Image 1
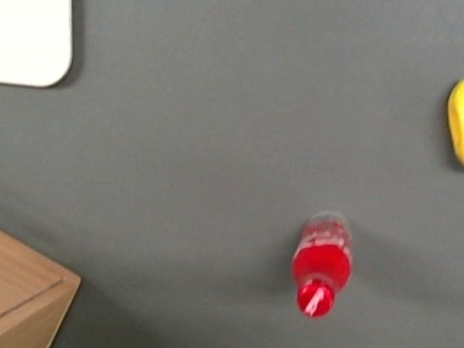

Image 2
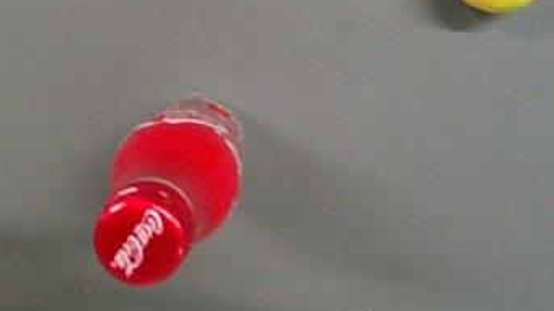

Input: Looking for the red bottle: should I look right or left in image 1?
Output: right
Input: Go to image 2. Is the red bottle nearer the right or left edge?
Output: left
